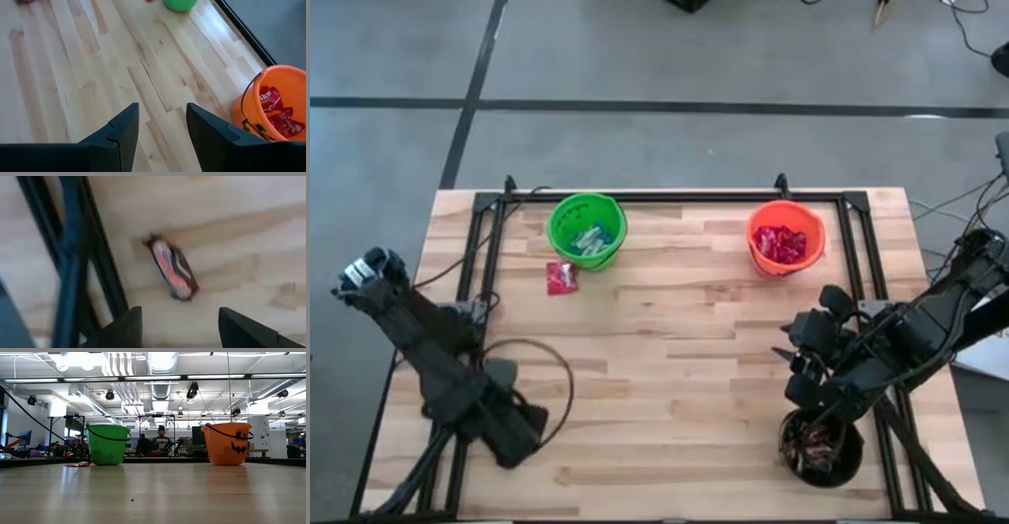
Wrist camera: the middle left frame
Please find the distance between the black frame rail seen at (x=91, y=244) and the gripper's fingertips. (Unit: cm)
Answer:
16.2 centimeters.
